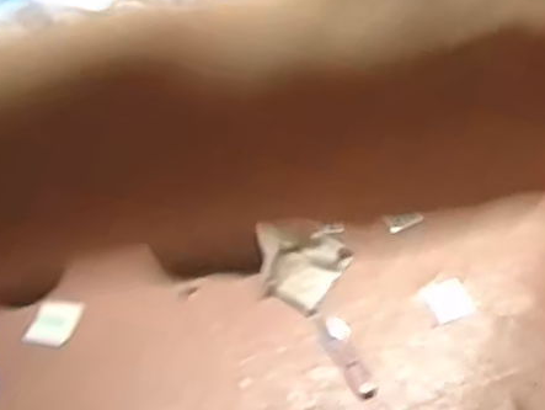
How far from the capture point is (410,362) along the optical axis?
2.483 feet

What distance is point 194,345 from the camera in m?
0.800

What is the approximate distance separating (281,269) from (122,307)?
180 mm

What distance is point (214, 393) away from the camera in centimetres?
76.0

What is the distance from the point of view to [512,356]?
75.7 cm

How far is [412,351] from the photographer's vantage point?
764 millimetres

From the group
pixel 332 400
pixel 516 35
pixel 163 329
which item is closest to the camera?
pixel 516 35

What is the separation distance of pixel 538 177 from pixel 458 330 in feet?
2.056

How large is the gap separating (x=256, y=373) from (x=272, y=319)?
0.207ft

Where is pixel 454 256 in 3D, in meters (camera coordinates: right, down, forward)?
(0.222, 0.063, 0.854)

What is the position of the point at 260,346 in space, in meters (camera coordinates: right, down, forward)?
(-0.010, 0.149, 0.784)

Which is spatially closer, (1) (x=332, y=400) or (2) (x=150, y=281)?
(1) (x=332, y=400)

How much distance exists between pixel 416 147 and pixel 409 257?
700 mm

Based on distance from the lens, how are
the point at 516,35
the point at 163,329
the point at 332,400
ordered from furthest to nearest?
the point at 163,329, the point at 332,400, the point at 516,35

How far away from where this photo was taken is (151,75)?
0.137 metres

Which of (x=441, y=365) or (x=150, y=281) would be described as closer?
(x=441, y=365)

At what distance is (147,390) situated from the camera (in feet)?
2.550

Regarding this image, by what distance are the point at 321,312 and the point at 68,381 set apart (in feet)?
0.889

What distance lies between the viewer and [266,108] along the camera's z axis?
0.143 m

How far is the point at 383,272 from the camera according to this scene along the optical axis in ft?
2.724

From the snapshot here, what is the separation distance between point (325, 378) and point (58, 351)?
28.7 centimetres

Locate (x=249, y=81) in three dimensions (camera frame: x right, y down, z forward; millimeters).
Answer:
(-4, -24, 137)
